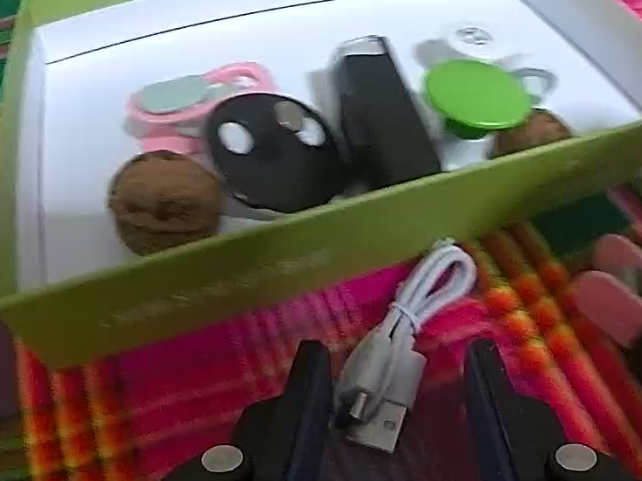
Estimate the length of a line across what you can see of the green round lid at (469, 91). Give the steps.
Real size ≈ 3.3 cm
Opposite edges: (424, 78), (529, 110)
Size in pixels = √((529 - 424)² + (110 - 78)²) = 110 px
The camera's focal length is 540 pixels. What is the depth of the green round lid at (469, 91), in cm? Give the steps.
Depth = focal length × real size / size in pixels = 540 × 3.3 / 110 = 16.2 cm
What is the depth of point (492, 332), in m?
0.144
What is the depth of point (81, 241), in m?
0.142
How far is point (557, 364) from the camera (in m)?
0.140
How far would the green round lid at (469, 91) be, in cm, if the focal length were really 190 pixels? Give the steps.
Depth = focal length × real size / size in pixels = 190 × 3.3 / 110 = 5.7 cm
